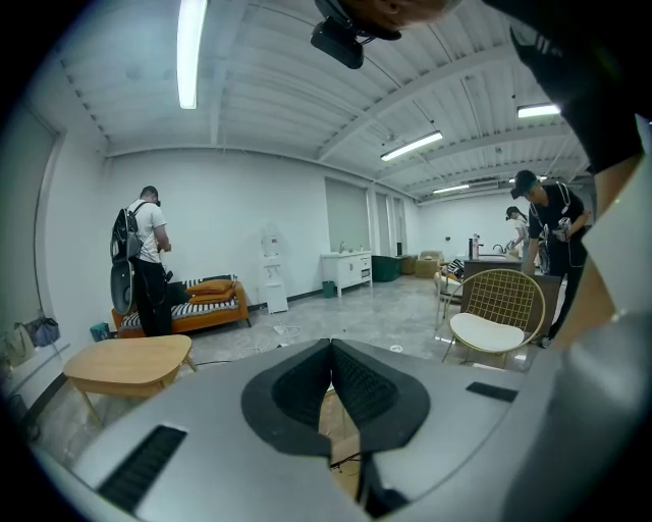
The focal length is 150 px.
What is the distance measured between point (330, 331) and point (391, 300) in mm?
1298

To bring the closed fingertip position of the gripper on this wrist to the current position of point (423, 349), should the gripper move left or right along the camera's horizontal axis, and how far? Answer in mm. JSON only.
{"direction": "right", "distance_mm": 844}

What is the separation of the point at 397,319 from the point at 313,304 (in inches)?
53.95

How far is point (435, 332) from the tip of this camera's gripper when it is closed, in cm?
182.5

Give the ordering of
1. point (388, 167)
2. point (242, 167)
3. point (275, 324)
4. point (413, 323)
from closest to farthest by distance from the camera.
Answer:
point (413, 323), point (275, 324), point (242, 167), point (388, 167)

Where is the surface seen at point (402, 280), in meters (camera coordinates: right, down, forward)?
(1.804, 0.453, 3.593)

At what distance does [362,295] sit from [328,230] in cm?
148.9

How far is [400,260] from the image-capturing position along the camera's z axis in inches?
162.99

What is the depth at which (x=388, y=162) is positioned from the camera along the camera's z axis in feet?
10.82

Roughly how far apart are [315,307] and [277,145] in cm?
291.5

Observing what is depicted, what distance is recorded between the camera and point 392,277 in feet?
11.96

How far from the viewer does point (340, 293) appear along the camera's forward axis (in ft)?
9.37

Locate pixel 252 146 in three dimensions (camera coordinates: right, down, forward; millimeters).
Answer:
(-1290, -1940, 2064)

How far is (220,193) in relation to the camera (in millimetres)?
2019

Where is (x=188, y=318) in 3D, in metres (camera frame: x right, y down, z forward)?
(-1.608, 0.642, 1.353)

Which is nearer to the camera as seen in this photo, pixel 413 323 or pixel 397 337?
pixel 397 337

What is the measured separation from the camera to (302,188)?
2831 millimetres

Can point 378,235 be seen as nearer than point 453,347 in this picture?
No

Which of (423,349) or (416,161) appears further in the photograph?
(416,161)

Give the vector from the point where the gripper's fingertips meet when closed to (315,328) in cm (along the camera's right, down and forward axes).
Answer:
(-18.0, 74.3, 165.9)

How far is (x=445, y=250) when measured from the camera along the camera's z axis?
16.937ft

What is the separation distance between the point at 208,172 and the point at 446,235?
23.380ft

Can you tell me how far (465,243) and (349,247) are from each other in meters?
4.60

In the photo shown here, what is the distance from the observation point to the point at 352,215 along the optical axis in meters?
3.76

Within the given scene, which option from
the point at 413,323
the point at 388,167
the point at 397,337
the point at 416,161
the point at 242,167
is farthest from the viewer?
the point at 388,167

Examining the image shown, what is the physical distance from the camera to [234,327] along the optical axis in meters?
1.78

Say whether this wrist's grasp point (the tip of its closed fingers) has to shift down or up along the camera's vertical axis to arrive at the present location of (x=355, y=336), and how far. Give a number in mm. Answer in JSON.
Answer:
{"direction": "down", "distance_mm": 738}
